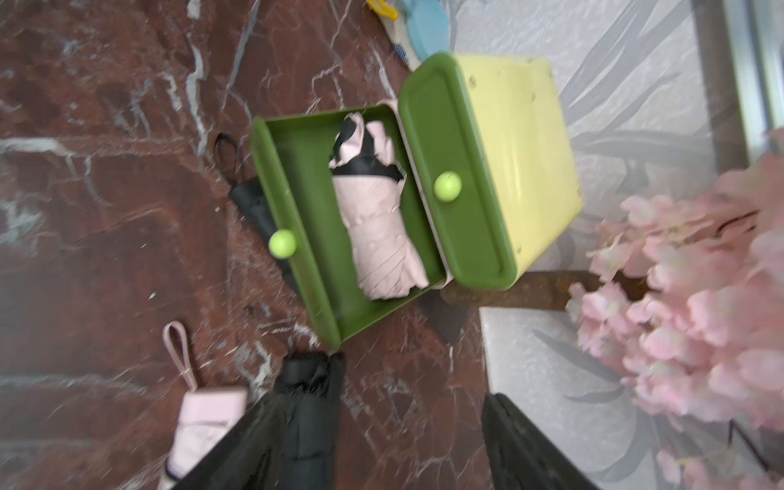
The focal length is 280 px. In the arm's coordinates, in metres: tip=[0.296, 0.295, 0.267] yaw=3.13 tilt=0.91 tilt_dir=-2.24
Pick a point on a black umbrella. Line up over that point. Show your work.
Black umbrella: pixel (308, 403)
Going straight down, the gripper lands at: (234, 338)
Gap right in the image: about 0.070 m
Gap up in the image: about -0.062 m
Image right, in the arm's axes = (cos(yaw), sin(yaw)) = (cos(3.13), sin(3.13)) = (-1.000, 0.012)
Image up, in the arm's axes = (-sin(yaw), cos(yaw)) = (-0.012, -1.000)
Move = gap right * image right + gap up * image up = 0.070 * (-1.000, 0.012) + (-0.062) * (-0.012, -1.000) = (-0.069, 0.063) m
Target = tip + move = (0.296, 0.295) + (-0.069, 0.063) = (0.227, 0.358) m
Distance to move = sqrt((-0.069)^2 + 0.063^2) = 0.093 m
Lined up to begin with (within 0.02 m)? 0.093 >= 0.02, so no
